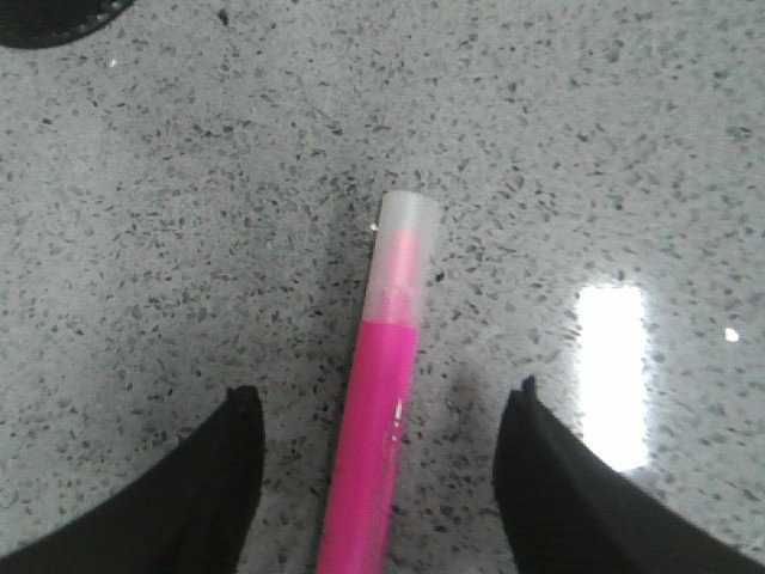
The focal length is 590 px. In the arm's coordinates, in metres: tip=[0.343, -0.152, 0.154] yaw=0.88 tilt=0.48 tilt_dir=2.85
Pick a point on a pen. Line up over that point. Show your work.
Pen: at (385, 359)
Spot straight below the gripper: (402, 406)
Offset right in the picture ≈ -0.004 m
Offset up in the picture ≈ 0.011 m
Picture right, in the arm's axes = (cos(yaw), sin(yaw)) = (cos(0.88), sin(0.88)) = (0.637, 0.771)
Picture up, in the arm's axes = (-sin(yaw), cos(yaw)) = (-0.771, 0.637)
Move = offset right * picture right + offset up * picture up = -0.004 * (0.637, 0.771) + 0.011 * (-0.771, 0.637) = (-0.011, 0.004) m
Goal = tip + move = (0.343, -0.152) + (-0.011, 0.004) = (0.332, -0.148) m
Length of the move = sqrt((-0.011)^2 + 0.004^2) = 0.012 m
Lined up before moving (within 0.02 m)? 0.012 < 0.02, so yes
